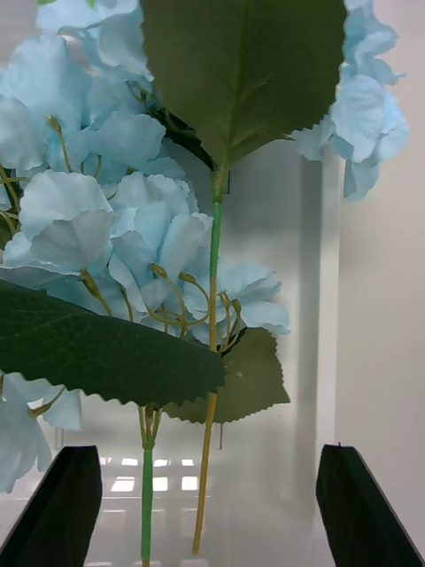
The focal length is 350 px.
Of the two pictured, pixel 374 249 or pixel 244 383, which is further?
pixel 374 249

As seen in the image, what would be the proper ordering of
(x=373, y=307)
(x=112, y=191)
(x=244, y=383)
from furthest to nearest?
(x=373, y=307) → (x=244, y=383) → (x=112, y=191)

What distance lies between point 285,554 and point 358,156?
0.268 m

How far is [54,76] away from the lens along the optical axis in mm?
172

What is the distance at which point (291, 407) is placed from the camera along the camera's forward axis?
0.806 ft

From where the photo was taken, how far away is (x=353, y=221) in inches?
10.29

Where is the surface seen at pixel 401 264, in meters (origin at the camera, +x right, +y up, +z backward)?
(0.146, 0.015, -0.263)

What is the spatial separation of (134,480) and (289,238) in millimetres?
199

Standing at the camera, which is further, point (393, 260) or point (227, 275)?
point (393, 260)

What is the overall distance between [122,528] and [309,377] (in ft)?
0.491

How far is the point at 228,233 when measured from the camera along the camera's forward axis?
0.247 meters

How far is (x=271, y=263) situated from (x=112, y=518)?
19.6cm

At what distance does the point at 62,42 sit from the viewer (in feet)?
0.568

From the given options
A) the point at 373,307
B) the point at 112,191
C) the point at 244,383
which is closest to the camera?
the point at 112,191

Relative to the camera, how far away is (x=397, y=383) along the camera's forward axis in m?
0.261

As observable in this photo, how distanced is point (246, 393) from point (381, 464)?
0.126m

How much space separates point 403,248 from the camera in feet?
0.865

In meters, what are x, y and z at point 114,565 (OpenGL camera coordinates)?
(-0.056, -0.165, -0.200)

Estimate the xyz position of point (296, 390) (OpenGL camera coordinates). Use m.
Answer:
(0.060, -0.075, -0.244)

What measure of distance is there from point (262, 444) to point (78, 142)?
22.5 cm

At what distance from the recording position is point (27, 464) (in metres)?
0.156

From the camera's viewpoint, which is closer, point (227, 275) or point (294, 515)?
point (227, 275)

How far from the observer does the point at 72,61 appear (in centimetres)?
17.8
